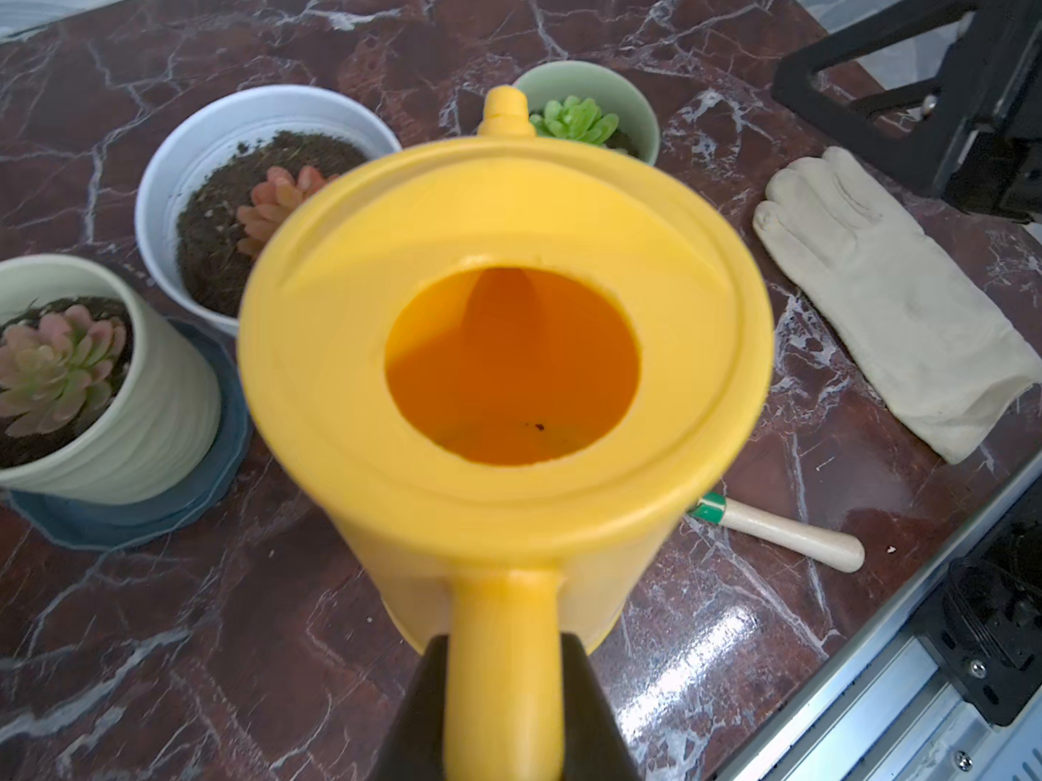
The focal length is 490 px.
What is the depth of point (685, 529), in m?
0.327
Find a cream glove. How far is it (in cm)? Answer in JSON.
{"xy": [943, 354], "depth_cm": 38.5}
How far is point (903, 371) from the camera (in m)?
0.377
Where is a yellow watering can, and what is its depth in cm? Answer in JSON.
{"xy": [580, 272], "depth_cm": 8.8}
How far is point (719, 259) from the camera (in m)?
0.087
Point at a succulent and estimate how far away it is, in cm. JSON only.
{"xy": [49, 366], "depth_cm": 22.9}
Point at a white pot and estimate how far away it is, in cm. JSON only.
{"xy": [146, 442], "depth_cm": 24.6}
